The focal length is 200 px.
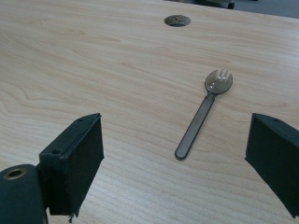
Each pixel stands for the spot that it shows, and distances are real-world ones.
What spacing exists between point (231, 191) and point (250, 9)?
190.7 cm

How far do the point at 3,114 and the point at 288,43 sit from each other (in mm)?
398

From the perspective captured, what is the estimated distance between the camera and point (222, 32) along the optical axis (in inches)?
13.05

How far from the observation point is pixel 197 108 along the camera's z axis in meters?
0.224

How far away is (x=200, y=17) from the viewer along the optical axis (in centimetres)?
37.1

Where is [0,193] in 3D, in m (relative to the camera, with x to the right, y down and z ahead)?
(-0.040, 0.022, 0.056)

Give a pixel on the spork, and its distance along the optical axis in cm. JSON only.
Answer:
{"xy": [203, 114], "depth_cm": 21.3}

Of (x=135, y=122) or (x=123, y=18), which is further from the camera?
(x=123, y=18)

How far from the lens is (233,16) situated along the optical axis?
36.8 cm

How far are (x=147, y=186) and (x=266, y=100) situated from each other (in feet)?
0.541

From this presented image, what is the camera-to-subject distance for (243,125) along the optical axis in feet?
0.670

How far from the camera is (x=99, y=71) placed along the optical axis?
0.914 ft

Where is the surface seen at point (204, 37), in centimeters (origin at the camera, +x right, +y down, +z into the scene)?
(8.8, -12.0, 32.3)

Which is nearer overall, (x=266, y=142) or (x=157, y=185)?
(x=266, y=142)

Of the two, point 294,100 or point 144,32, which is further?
point 144,32

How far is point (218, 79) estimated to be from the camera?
0.238 m

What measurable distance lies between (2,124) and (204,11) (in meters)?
0.374

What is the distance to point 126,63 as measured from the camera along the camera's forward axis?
0.288 meters
